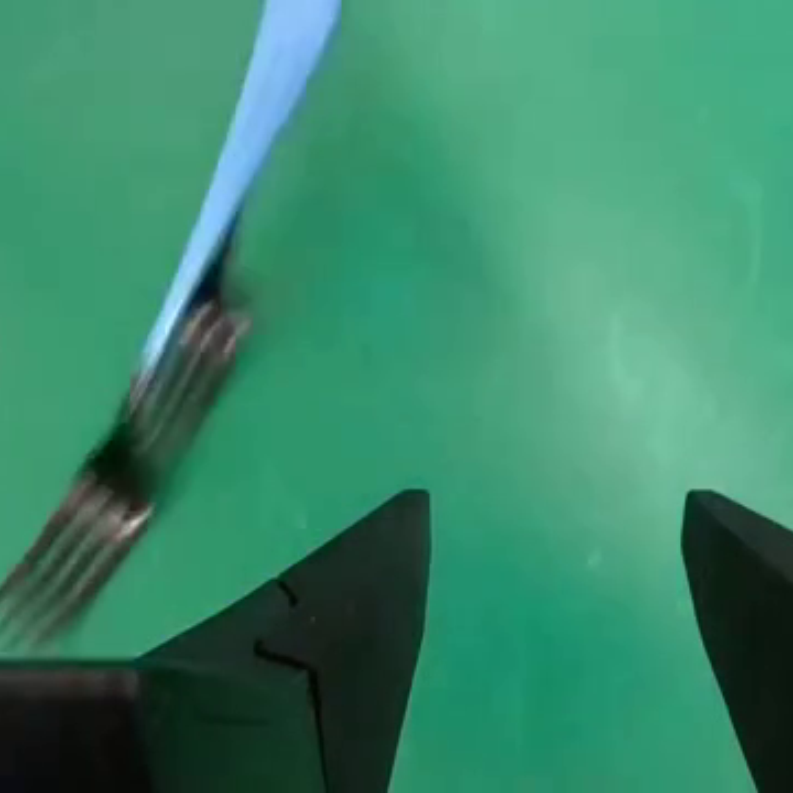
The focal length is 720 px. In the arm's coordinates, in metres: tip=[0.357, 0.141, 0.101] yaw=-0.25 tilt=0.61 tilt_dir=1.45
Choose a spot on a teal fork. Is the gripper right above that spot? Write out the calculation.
Teal fork: pixel (186, 331)
Going straight down, the gripper lands at: (557, 551)
Error right in the picture ~ -0.116 m
Error up in the picture ~ 0.067 m
Picture right, in the arm's axes = (cos(yaw), sin(yaw)) = (cos(-0.25), sin(-0.25)) = (0.969, -0.247)
Picture up, in the arm's axes = (-sin(yaw), cos(yaw)) = (0.247, 0.969)
Move = error right * picture right + error up * picture up = -0.116 * (0.969, -0.247) + 0.067 * (0.247, 0.969) = (-0.096, 0.094) m
Target = tip + move = (0.357, 0.141) + (-0.096, 0.094) = (0.261, 0.235) m
Length of the move = sqrt((-0.096)**2 + 0.094**2) = 0.134 m
Lined up (within 0.02 m)? 0.134 >= 0.02, so no
